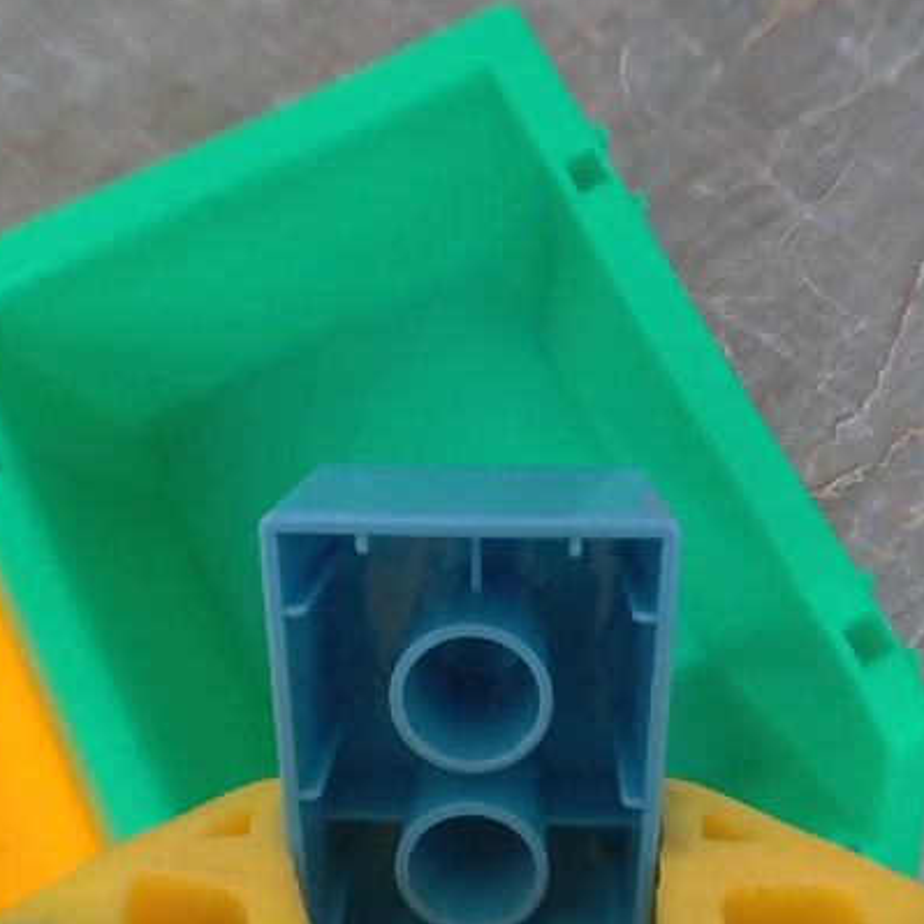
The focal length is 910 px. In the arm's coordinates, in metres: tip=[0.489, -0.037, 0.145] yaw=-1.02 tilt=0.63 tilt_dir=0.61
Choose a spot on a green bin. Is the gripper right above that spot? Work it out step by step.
Green bin: pixel (209, 214)
Where the gripper would land: (497, 833)
Error right in the picture: about -0.052 m
Error up in the picture: about 0.094 m
Picture right, in the arm's axes = (cos(yaw), sin(yaw)) = (cos(-1.02), sin(-1.02)) = (0.523, -0.852)
Picture up, in the arm's axes = (-sin(yaw), cos(yaw)) = (0.852, 0.523)
Move = error right * picture right + error up * picture up = -0.052 * (0.523, -0.852) + 0.094 * (0.852, 0.523) = (0.053, 0.093) m
New position = tip + move = (0.489, -0.037) + (0.053, 0.093) = (0.542, 0.056) m
Distance to move = sqrt(0.053^2 + 0.093^2) = 0.107 m
Lined up (within 0.02 m)? 0.107 >= 0.02, so no
